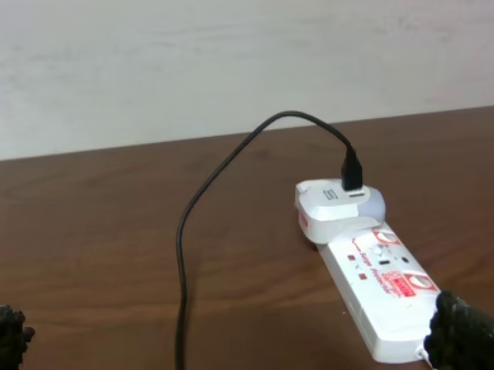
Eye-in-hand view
to reach the rounded white adapter at pixel (336, 208) do the jaws go right? True or false?
Answer: true
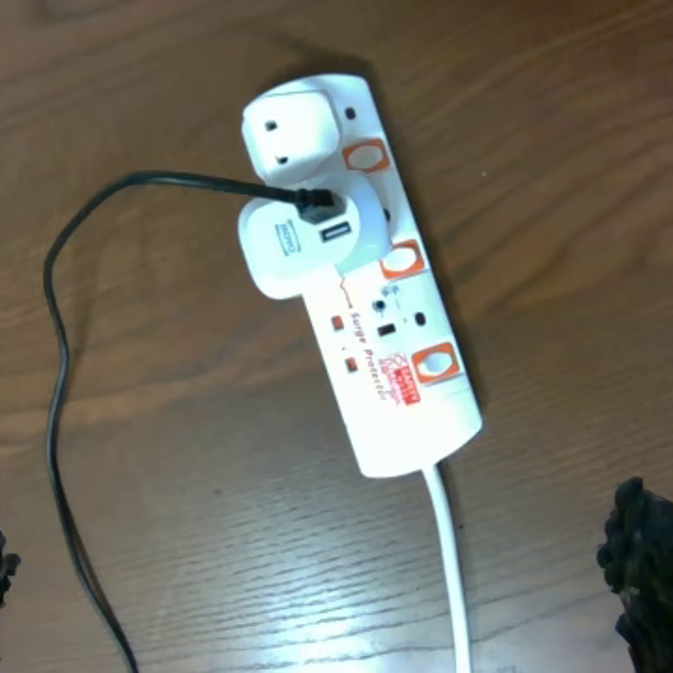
to reach the socket at pixel (389, 328) do the jaws go right? True or false?
Answer: true
